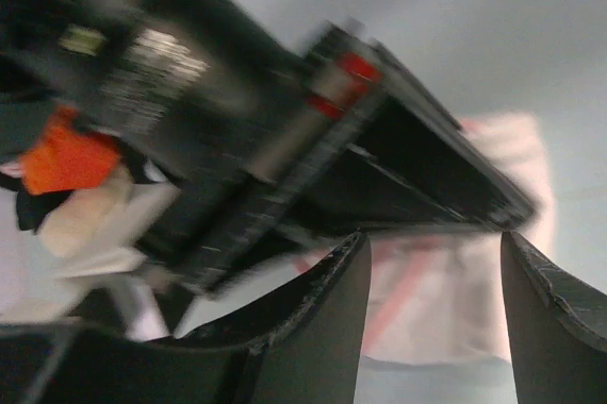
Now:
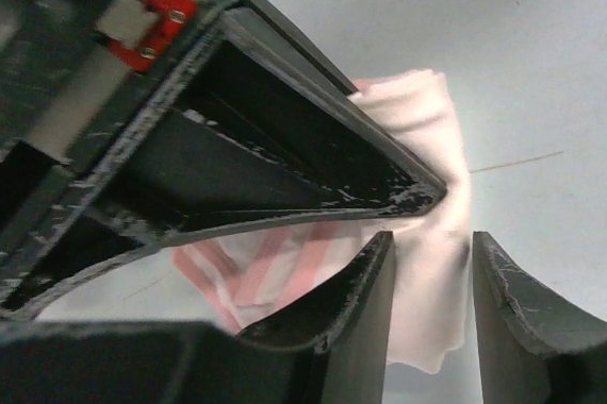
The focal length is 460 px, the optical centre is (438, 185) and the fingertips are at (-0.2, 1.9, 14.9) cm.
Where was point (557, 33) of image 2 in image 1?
out of view
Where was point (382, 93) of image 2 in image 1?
[487, 131]
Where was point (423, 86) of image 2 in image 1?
[519, 127]
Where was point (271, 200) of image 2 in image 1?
[396, 215]
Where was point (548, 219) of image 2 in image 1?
out of view
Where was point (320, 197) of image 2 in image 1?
[433, 213]
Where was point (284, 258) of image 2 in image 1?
[392, 264]
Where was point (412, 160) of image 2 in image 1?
[511, 187]
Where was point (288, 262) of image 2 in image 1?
[395, 267]
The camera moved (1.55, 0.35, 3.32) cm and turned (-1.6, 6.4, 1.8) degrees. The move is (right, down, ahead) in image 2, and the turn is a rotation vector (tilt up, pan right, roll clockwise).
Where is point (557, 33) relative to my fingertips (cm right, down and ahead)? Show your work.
In image 1: out of view, so can't triangulate
Estimated depth ≈ 14.5 cm
Right of the camera = (x - centre x) × depth / focal length = (557 - 438) × 14.5 / 460 = 3.8 cm
Down from the camera = (y - centre y) × depth / focal length = (33 - 185) × 14.5 / 460 = -4.8 cm
Offset = (right, down, depth) - fingertips = (3.8, -4.8, 14.5) - (-0.2, 1.9, 14.9) = (4.0, -6.7, -0.4) cm
Would the fingertips close on that exact spot? no
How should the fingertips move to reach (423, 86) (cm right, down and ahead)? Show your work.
In image 1: (519, 127)
Lens distortion: small
Corrected for the turn = (519, 127) rotated by (1.6, -6.4, -1.8) degrees = (465, 113)
Disparity in x = 465 - 423 = 42 px
Pixels from centre = 465 - 438 = 27 px
Depth = (focal length × move right - pixels from centre × move ahead) / disparity = (460 × 1.55 - 27 × 3.32) / 42 = (713 - 89.64) / 42 = 623.36 / 42 = 14.8 cm
Right of the camera = (x - centre x) × depth / focal length = (423 - 438) × 14.8 / 460 = -0.5 cm
Down from the camera = (y - centre y) × depth / focal length = (86 - 185) × 14.8 / 460 = -3.2 cm
Offset = (right, down, depth) - fingertips = (-0.5, -3.2, 14.8) - (-0.2, 1.9, 14.9) = (-0.3, -5.1, -0.1) cm
Would the fingertips close on that exact spot? no
